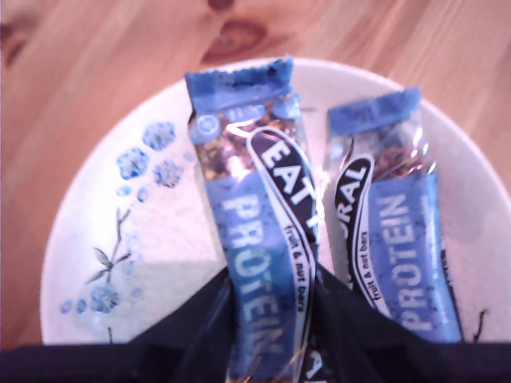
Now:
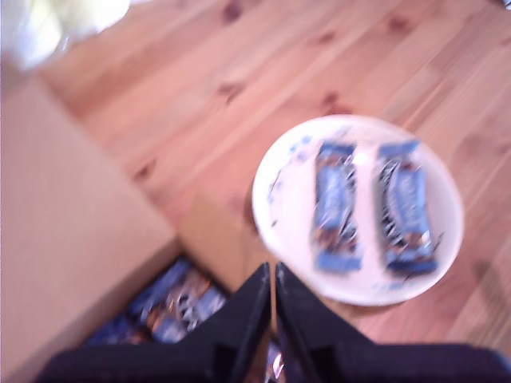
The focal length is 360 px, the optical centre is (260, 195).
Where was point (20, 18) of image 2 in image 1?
out of view
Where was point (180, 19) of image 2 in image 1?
out of view
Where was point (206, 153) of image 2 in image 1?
out of view
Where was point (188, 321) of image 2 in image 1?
out of view
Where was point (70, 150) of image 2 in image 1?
out of view
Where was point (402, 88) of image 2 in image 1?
out of view
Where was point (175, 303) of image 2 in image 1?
out of view
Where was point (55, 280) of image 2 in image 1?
out of view
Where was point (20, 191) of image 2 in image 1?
out of view
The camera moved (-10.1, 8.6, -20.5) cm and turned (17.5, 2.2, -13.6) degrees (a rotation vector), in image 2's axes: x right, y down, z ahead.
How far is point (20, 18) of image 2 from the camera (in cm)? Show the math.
Same point in image 1: out of view, so can't triangulate
Depth by eye ≈ 39.2 cm
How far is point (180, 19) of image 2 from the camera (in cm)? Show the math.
Same point in image 1: out of view, so can't triangulate
Depth by eye ≈ 46.8 cm
